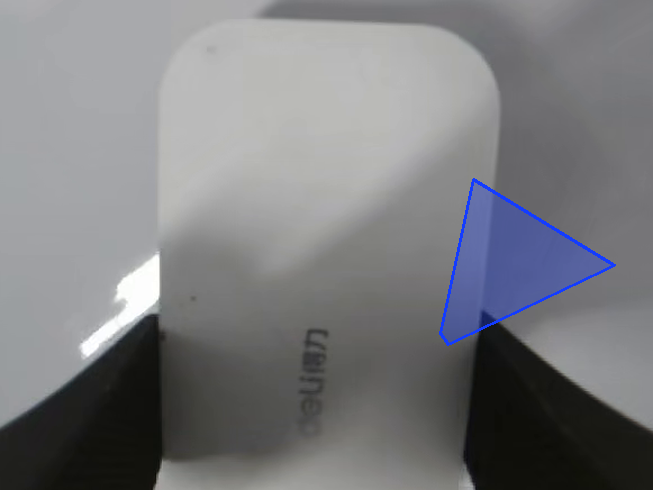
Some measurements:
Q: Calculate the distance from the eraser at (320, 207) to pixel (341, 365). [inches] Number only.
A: 1.2
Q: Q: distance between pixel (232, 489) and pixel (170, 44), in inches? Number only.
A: 4.2
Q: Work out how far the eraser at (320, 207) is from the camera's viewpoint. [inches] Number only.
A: 3.9
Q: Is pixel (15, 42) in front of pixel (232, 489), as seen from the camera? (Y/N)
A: N
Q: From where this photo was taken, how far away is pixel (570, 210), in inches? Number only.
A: 5.7
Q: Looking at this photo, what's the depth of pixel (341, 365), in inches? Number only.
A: 4.0
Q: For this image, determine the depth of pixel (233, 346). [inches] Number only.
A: 4.0
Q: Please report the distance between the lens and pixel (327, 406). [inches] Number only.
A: 4.1
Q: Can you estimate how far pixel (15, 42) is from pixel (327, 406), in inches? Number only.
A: 4.9
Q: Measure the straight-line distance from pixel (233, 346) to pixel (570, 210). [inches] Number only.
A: 3.7
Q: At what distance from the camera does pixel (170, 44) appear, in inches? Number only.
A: 5.5
